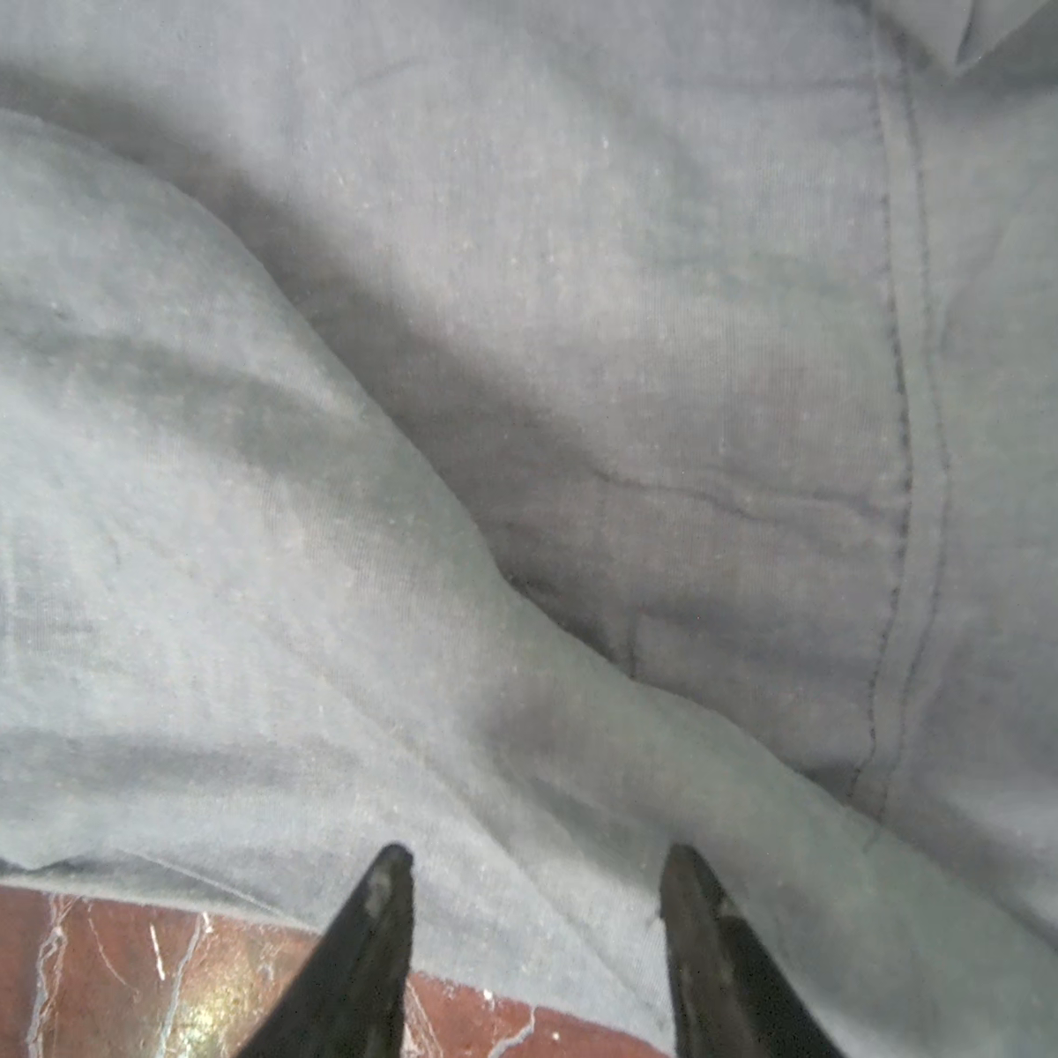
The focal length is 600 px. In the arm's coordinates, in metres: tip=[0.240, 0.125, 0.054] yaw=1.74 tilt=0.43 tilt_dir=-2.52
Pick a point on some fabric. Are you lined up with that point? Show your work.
Fabric: pixel (890, 387)
Going straight down, the gripper lands at: (543, 809)
Error right in the picture ≈ 0.064 m
Error up in the picture ≈ 0.074 m
Picture right, in the arm's axes = (cos(yaw), sin(yaw)) = (cos(1.74), sin(1.74)) = (-0.168, 0.986)
Picture up, in the arm's axes = (-sin(yaw), cos(yaw)) = (-0.986, -0.168)
Move = error right × picture right + error up × picture up = 0.064 × (-0.168, 0.986) + 0.074 × (-0.986, -0.168) = (-0.084, 0.051) m
New position = tip + move = (0.240, 0.125) + (-0.084, 0.051) = (0.156, 0.176) m
Distance to move = √((-0.084)² + 0.051²) = 0.098 m
Lined up (within 0.02 m)? 0.098 ≥ 0.02, so no
